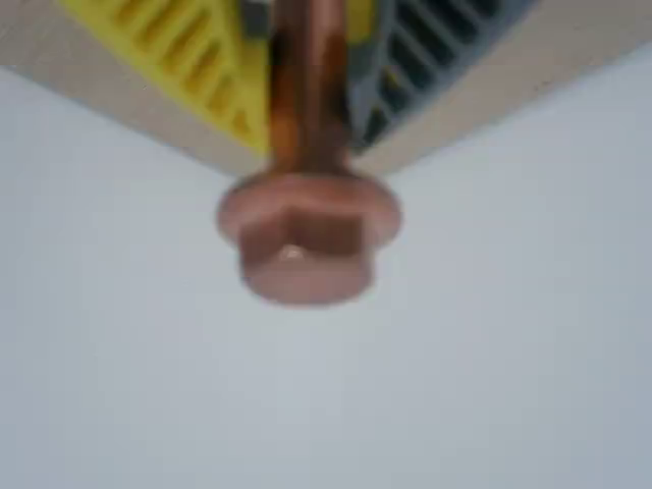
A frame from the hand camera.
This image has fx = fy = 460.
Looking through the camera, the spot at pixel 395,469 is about 436 millimetres away.
